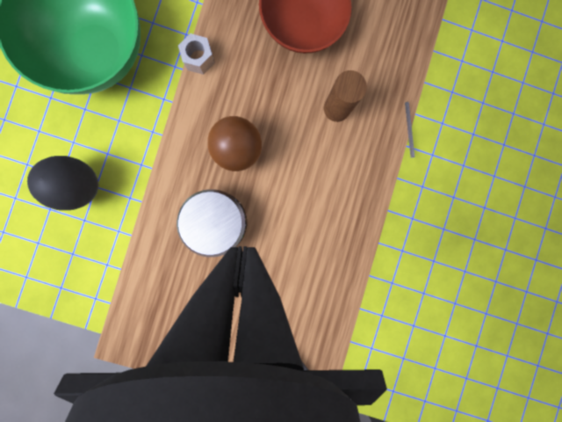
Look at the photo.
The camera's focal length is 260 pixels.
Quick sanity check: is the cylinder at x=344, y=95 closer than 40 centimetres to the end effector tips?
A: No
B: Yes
B

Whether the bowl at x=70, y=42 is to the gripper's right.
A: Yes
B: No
B

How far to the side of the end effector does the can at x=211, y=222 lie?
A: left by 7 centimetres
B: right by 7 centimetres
A

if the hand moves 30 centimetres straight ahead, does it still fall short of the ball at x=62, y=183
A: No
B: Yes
A

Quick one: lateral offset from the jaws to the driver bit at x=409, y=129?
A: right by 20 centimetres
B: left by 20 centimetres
A

